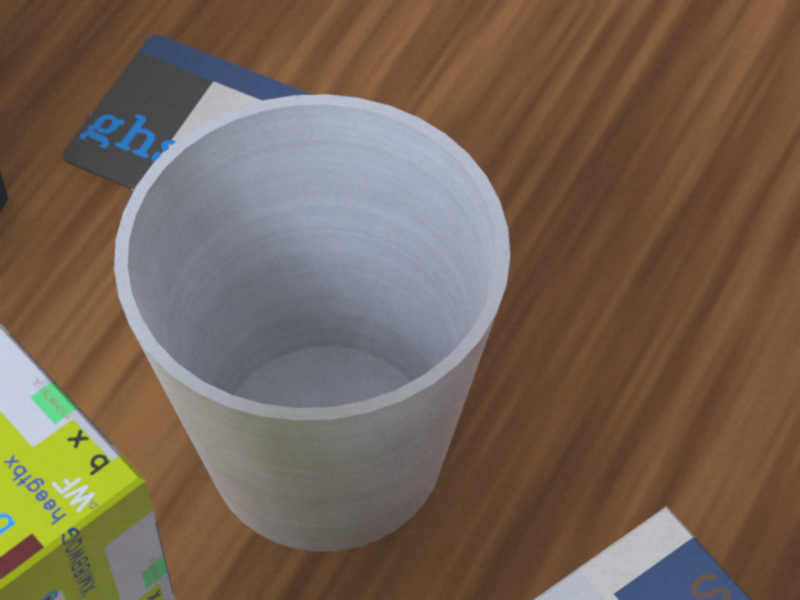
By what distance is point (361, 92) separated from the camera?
22.40 inches

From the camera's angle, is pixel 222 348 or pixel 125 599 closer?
pixel 125 599

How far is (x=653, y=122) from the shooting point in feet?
1.845

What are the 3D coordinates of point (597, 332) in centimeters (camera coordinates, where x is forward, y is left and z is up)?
(52.2, -5.4, -0.9)

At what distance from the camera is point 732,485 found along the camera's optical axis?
0.496 metres

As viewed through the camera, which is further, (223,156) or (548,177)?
(548,177)

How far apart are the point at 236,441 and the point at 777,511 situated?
15.3 cm

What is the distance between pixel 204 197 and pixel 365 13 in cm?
14.9

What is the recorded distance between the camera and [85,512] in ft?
0.922

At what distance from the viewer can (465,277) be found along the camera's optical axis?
0.456 metres

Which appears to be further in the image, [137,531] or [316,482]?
[316,482]

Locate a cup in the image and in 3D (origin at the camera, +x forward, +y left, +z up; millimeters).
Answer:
(315, 307), at (503, 22, -2)

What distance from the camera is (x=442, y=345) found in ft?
1.582

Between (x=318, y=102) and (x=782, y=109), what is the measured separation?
0.177 meters

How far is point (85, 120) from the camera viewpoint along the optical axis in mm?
563

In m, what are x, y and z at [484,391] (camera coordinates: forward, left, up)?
(0.512, -0.023, -0.025)

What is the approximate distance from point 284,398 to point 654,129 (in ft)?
0.465

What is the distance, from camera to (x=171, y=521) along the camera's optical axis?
49.1cm
